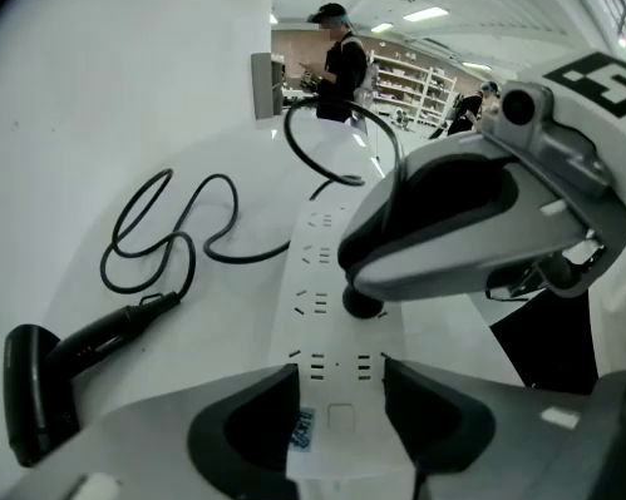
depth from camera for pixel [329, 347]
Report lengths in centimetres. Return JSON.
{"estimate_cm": 9.9}
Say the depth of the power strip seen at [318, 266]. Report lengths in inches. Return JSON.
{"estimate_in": 5.1}
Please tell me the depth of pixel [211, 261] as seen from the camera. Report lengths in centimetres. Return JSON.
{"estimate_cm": 18.7}
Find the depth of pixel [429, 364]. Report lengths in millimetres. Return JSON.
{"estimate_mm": 113}
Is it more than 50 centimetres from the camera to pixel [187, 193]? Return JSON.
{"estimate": false}
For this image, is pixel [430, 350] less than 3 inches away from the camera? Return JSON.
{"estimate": false}
